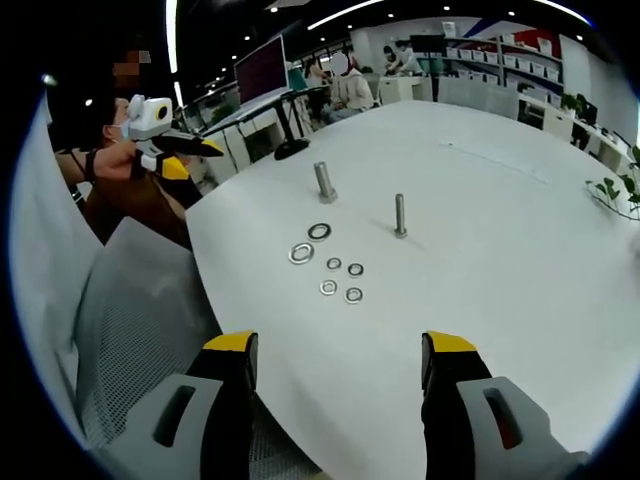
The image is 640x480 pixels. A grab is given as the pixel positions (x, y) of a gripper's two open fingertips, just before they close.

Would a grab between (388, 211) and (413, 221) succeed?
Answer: Yes

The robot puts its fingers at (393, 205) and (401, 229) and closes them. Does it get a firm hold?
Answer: Yes

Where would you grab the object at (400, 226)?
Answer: [[391, 210], [409, 222]]

